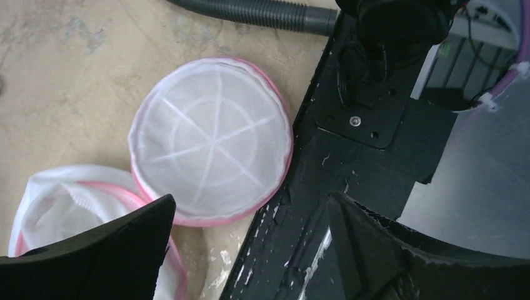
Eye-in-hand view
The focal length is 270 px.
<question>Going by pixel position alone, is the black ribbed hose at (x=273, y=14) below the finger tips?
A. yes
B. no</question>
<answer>B</answer>
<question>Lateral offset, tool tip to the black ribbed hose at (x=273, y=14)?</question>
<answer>Right 0.5 in</answer>
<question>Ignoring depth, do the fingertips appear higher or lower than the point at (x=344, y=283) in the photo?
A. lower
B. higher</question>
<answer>B</answer>
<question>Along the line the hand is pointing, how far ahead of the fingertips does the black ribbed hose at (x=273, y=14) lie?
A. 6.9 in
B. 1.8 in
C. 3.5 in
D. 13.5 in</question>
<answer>A</answer>
